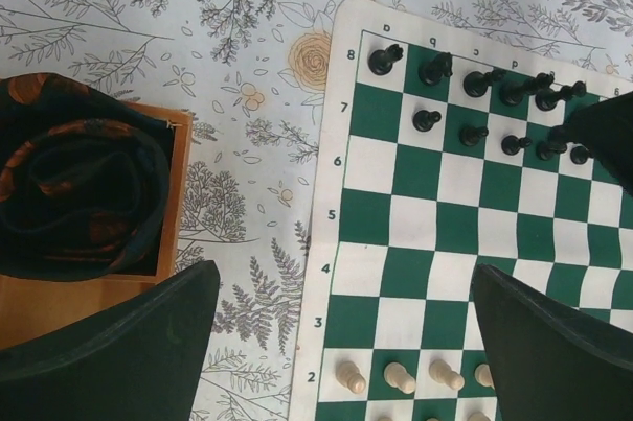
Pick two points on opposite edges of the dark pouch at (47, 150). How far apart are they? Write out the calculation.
Physical size ≈ 8.7 cm
Endpoints: (36, 279), (55, 74)
Size in the image = sqrt((55 - 36)^2 + (279 - 74)^2) = 206 px
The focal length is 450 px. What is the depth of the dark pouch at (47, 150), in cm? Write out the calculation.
Depth = focal length * physical size / size in the image = 450 * 8.7 / 206 = 19.0 cm
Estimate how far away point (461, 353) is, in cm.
34.2
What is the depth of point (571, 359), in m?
0.08
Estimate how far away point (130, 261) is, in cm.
21.1
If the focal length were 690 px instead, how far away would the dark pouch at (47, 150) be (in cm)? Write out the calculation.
Depth = focal length * physical size / size in the image = 690 * 8.7 / 206 = 29.1 cm
